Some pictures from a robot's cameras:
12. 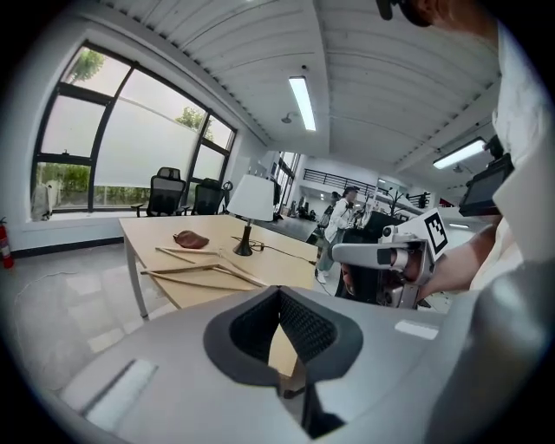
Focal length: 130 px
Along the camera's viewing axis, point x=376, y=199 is nine feet out.
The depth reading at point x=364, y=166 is ten feet.
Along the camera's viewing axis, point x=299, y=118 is eight feet out.
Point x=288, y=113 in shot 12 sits seven feet from the camera.
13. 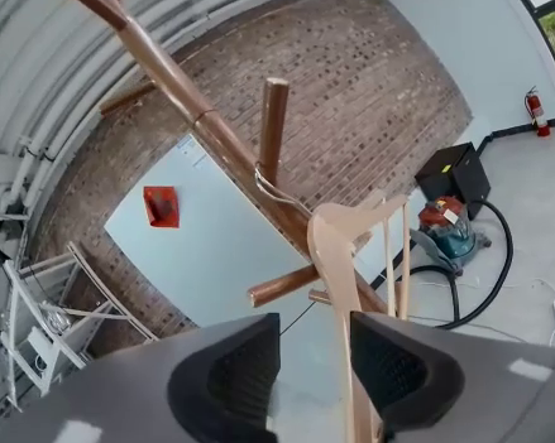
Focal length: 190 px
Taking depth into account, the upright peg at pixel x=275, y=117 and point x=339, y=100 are five feet apart.
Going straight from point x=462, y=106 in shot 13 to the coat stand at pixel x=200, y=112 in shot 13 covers nine feet.
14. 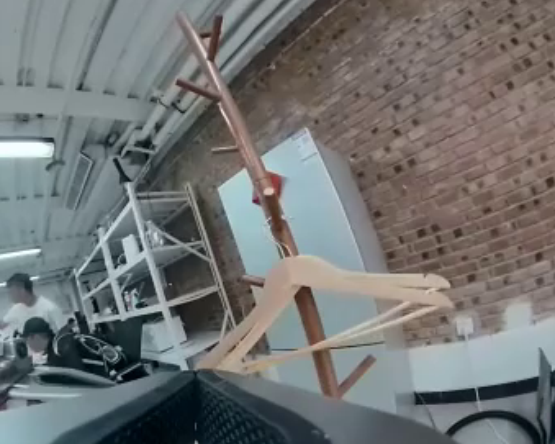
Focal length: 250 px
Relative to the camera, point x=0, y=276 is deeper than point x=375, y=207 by four feet.
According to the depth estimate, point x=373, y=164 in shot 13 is four feet from the camera.
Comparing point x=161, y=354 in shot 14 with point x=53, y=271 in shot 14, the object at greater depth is point x=53, y=271 in shot 14.
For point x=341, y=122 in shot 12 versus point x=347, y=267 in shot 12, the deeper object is point x=341, y=122 in shot 12.
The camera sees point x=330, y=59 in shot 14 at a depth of five feet.
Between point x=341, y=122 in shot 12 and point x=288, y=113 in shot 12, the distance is three feet.
